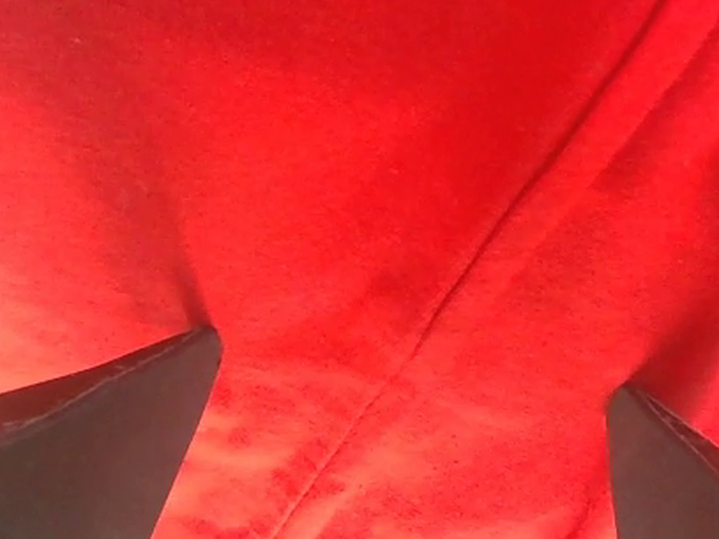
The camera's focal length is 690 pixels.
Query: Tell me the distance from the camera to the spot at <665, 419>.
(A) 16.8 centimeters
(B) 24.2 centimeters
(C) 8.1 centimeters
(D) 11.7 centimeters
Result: (D) 11.7 centimeters
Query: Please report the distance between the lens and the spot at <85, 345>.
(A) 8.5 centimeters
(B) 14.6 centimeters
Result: (B) 14.6 centimeters
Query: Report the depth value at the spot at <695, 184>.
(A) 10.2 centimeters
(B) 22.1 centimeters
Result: (A) 10.2 centimeters
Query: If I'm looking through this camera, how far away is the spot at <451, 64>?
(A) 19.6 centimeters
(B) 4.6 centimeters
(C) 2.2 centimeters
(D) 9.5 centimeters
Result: (D) 9.5 centimeters
